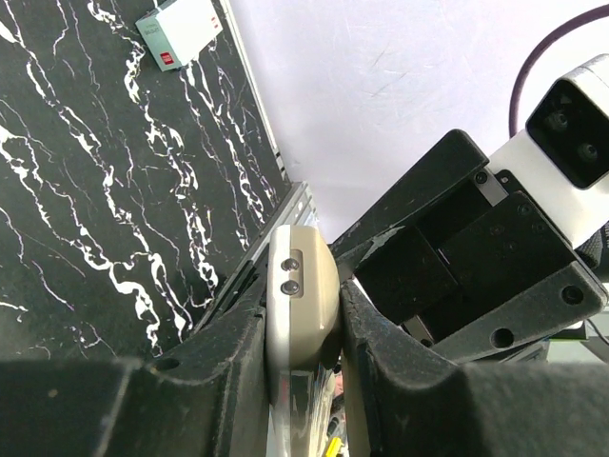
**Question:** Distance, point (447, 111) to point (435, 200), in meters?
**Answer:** 0.518

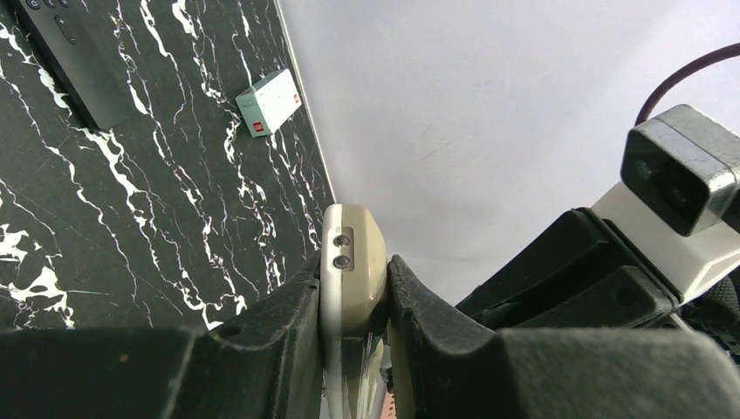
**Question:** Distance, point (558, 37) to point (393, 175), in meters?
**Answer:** 0.359

